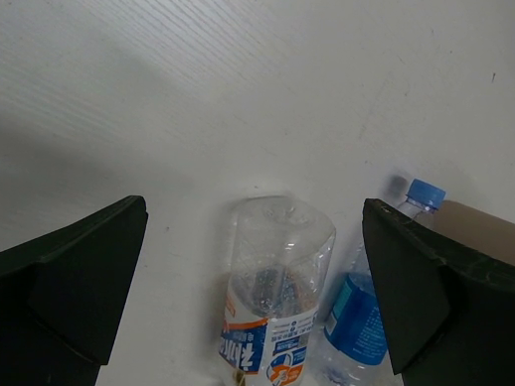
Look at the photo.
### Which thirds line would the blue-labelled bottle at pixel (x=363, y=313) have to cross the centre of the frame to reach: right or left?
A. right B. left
B.

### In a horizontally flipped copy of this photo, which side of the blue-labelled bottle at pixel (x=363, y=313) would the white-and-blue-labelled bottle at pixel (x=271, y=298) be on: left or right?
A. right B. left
A.

